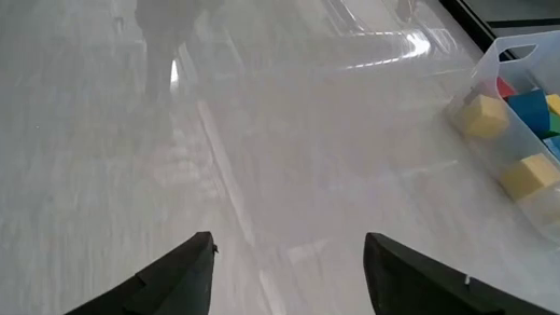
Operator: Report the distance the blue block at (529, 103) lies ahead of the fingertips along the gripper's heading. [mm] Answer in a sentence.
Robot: Along the tool axis, the blue block at (529, 103) sits beyond the tool tip by 260mm.
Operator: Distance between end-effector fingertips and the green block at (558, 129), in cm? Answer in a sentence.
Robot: The green block at (558, 129) is located 39.0cm from the end effector's fingertips.
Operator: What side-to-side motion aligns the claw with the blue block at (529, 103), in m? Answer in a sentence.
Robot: Lining my fingers up with the blue block at (529, 103) takes a sideways move of 0.264m right.
